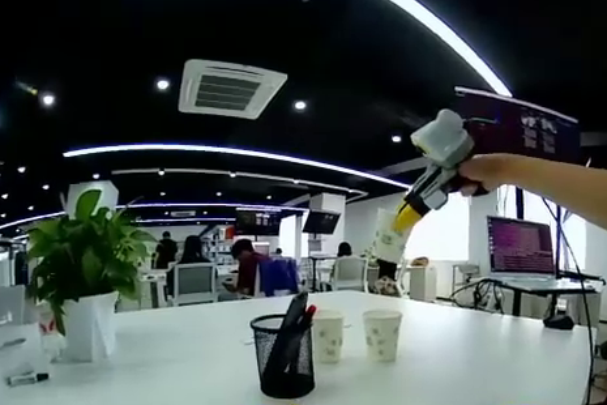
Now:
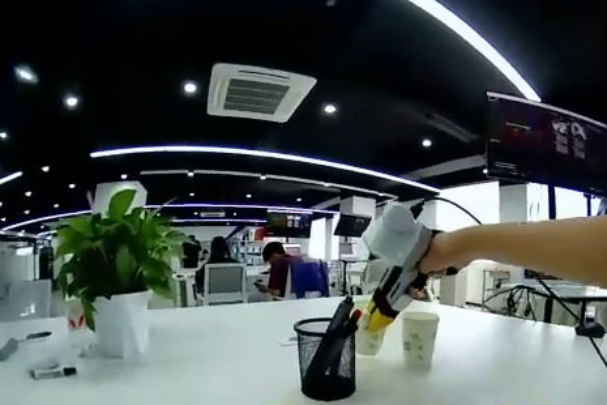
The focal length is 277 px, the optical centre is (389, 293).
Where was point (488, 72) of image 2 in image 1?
[458, 67]
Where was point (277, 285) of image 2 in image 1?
[245, 284]
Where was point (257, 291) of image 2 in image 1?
[226, 291]
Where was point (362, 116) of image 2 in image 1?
[332, 113]
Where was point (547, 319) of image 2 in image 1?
[516, 312]
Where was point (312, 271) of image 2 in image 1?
[281, 269]
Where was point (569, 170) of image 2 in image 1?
hidden
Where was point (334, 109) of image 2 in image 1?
[305, 105]
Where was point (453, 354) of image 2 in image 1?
[419, 349]
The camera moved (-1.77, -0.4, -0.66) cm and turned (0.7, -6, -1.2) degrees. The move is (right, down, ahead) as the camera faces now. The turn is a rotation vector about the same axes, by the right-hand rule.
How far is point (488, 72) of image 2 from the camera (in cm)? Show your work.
In image 1: (458, 67)
Lens distortion: too large to triangulate
Depth: about 197.6 cm
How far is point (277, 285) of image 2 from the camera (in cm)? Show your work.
In image 1: (245, 284)
Lens distortion: too large to triangulate
Depth: about 267.3 cm
